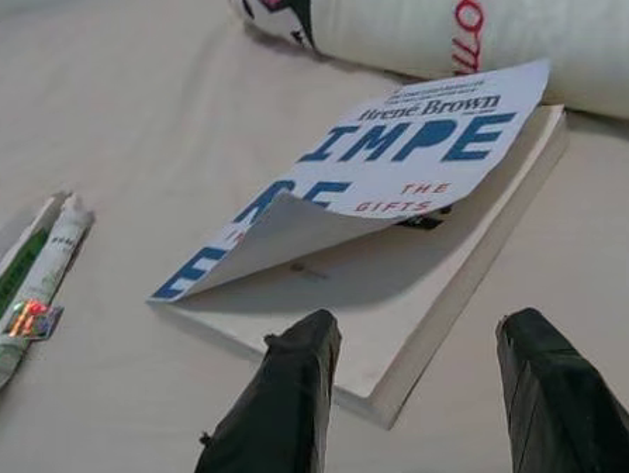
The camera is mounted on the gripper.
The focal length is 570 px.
**Question:** How much more distant from the viewpoint is the point at 176,57 than the point at 352,200, in centimeters? Use a full sentence.
**Answer:** The distance from the camera to the point at 176,57 minus the distance to the point at 352,200 comes out to 31.6 centimeters.

**Question:** How far is the point at 69,418 from where the picture was taken, in centimeters? Use a full sentence.
**Answer:** Seen from the camera, the point at 69,418 lies at a depth of 26.2 centimeters.

**Question:** Can you measure the point at 176,57 to the point at 528,223, in centimeters? Use a full sentence.
**Answer:** From the point at 176,57 to the point at 528,223 it is 44.5 centimeters.

